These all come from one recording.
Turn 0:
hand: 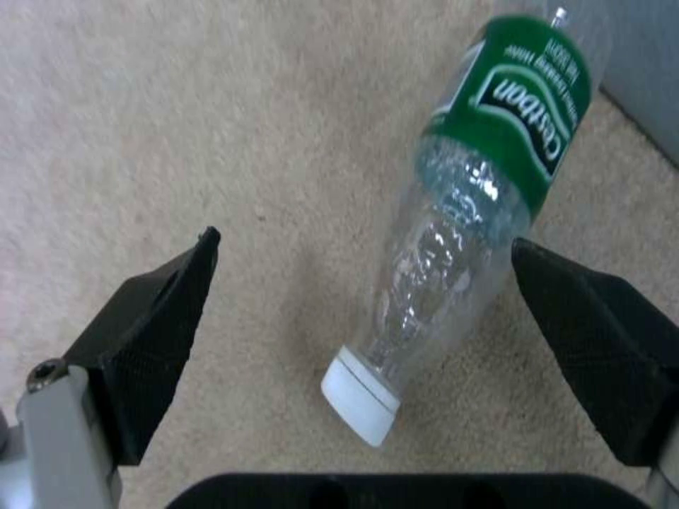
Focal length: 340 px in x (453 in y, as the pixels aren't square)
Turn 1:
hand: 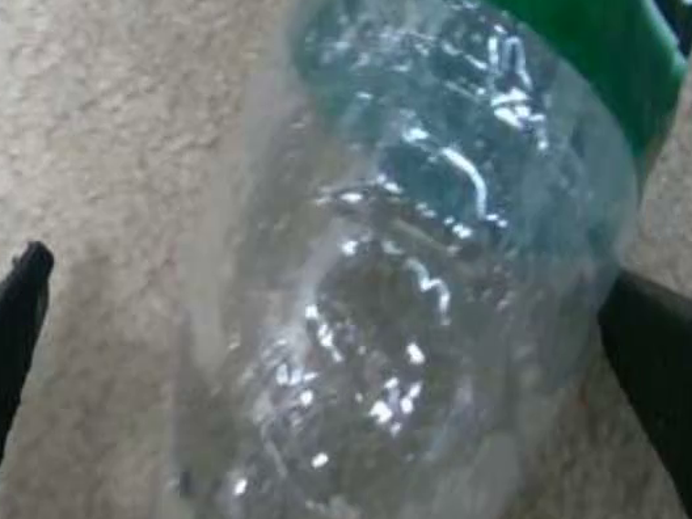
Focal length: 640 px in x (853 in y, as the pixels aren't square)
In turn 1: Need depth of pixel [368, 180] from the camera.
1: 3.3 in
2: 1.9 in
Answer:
1
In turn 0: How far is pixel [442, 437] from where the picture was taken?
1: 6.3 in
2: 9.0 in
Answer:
1
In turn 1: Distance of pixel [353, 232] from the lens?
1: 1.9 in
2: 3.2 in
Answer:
2
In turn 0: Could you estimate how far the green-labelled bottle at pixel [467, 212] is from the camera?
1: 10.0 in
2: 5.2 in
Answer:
2
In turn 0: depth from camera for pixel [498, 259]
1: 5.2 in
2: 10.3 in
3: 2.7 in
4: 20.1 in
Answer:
1
